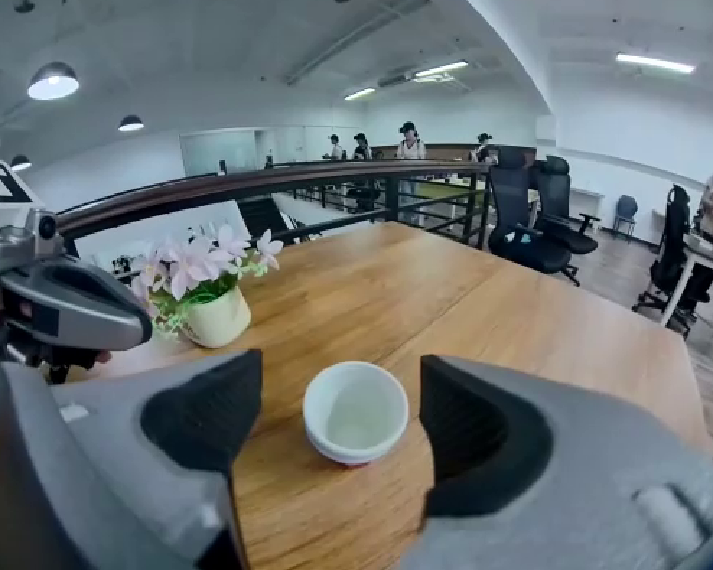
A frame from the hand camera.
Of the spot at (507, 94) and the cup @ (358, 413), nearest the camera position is the cup @ (358, 413).
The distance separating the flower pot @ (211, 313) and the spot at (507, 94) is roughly 6.04 meters.
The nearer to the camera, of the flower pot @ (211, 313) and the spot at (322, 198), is the flower pot @ (211, 313).
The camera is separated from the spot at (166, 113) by 2.76 meters.
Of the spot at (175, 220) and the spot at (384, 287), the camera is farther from the spot at (175, 220).
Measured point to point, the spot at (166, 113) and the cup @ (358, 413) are 6.06 meters apart.
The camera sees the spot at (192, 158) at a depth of 3.68 meters.
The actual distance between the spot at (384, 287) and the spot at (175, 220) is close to 4.34 meters.
